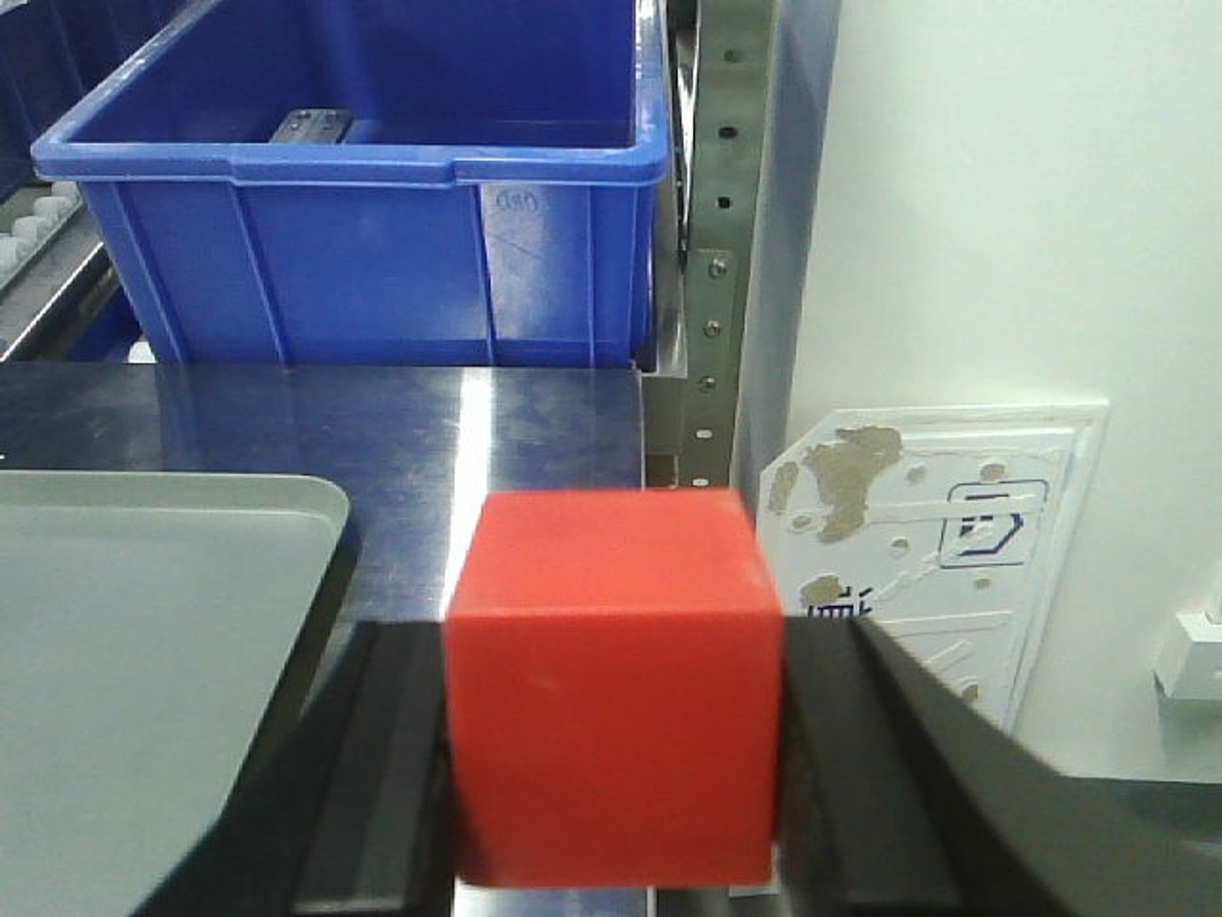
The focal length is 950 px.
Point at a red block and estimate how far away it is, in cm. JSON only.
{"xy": [615, 631], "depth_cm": 9.0}
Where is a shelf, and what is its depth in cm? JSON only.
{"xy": [720, 211], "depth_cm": 67.6}
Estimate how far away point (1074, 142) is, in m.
0.728
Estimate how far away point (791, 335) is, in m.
0.830
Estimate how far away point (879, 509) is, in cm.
89.7
